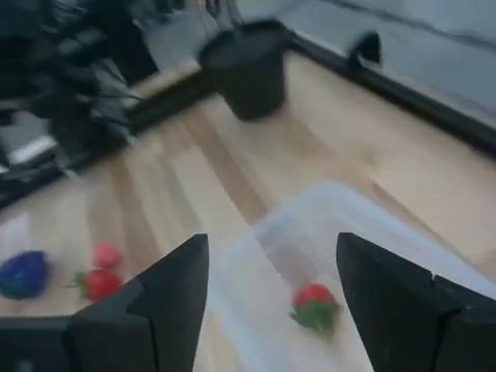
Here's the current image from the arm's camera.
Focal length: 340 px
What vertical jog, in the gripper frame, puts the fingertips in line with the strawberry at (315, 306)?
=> 10.8 cm down
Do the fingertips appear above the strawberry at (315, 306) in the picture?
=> yes
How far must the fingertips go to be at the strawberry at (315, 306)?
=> about 15.3 cm
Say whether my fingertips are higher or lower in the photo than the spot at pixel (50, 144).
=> lower
